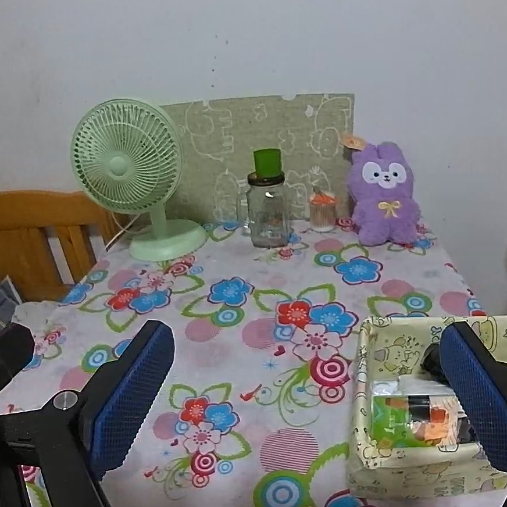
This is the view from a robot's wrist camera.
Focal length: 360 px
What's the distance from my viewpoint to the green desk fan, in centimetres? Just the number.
54.2

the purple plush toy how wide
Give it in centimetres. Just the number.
12.0

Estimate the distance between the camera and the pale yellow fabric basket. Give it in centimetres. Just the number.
34.9

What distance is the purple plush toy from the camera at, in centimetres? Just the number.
68.2

